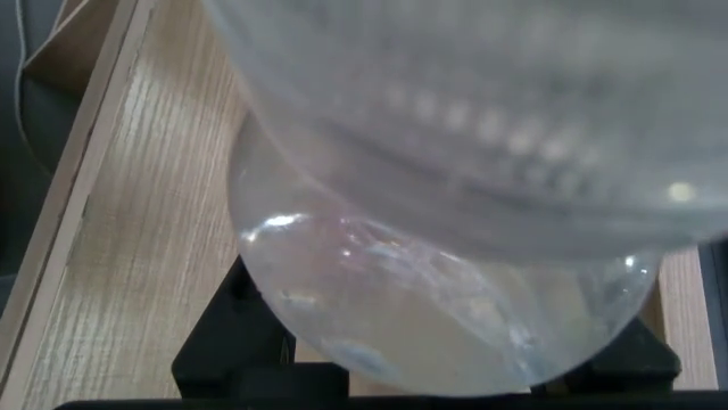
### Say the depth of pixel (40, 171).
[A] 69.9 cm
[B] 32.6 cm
A

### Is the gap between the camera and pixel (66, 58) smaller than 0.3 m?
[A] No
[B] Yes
A

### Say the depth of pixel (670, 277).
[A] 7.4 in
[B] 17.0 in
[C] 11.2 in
C

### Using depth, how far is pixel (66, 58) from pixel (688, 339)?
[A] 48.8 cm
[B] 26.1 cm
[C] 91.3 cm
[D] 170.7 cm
C

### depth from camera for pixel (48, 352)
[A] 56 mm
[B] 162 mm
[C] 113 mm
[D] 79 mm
B

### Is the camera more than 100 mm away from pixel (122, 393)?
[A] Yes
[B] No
A

